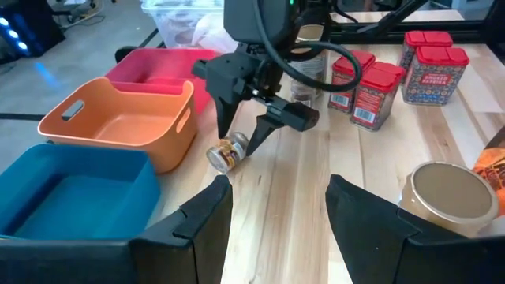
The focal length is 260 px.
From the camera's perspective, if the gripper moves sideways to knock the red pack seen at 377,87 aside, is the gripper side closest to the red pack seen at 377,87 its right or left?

right

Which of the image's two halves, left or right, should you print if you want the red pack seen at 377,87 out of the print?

left

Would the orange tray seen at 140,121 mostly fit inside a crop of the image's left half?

yes

